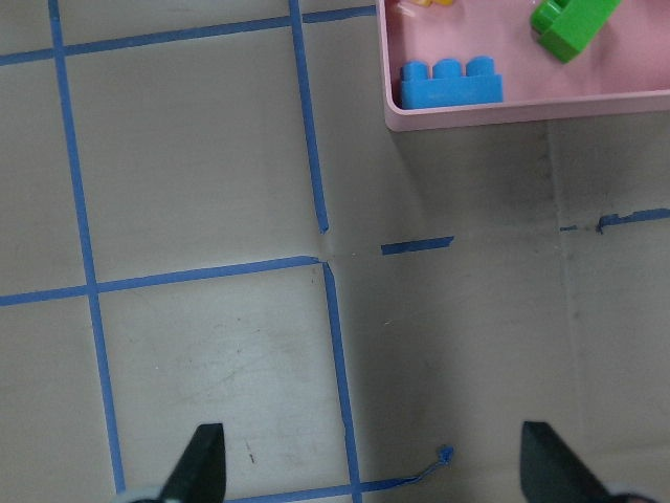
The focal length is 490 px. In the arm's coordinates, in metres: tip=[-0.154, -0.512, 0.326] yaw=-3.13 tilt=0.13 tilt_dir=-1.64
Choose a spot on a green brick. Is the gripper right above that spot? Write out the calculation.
Green brick: pixel (566, 25)
Where the gripper would land: (350, 314)
Offset right in the picture ≈ 0.205 m
Offset up in the picture ≈ 0.266 m
Picture right, in the arm's axes = (cos(yaw), sin(yaw)) = (cos(-3.13), sin(-3.13)) = (-1.000, -0.012)
Picture up, in the arm's axes = (-sin(yaw), cos(yaw)) = (0.012, -1.000)
Move = offset right × picture right + offset up × picture up = 0.205 × (-1.000, -0.012) + 0.266 × (0.012, -1.000) = (-0.202, -0.268) m
Target = tip + move = (-0.154, -0.512) + (-0.202, -0.268) = (-0.356, -0.780) m
Distance to move = √((-0.202)² + (-0.268)²) = 0.336 m
Lined up (within 0.02 m)? 0.336 ≥ 0.02, so no
